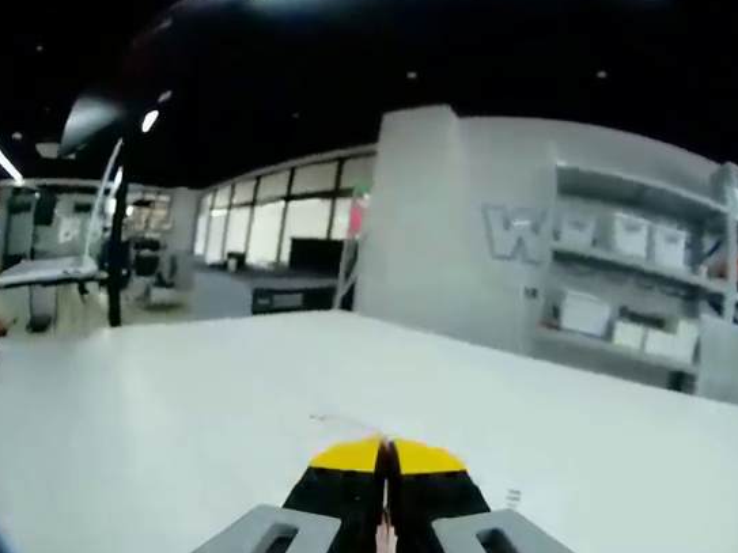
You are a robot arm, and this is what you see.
In this image, the depth of point (477, 220) is roughly 2.38 metres.
Along the camera's viewing axis, point (494, 352) is 0.73 metres out.
Going straight from point (579, 325) to point (435, 252) covers 1.37 metres.
Point (309, 158) is at a depth of 4.02 metres.
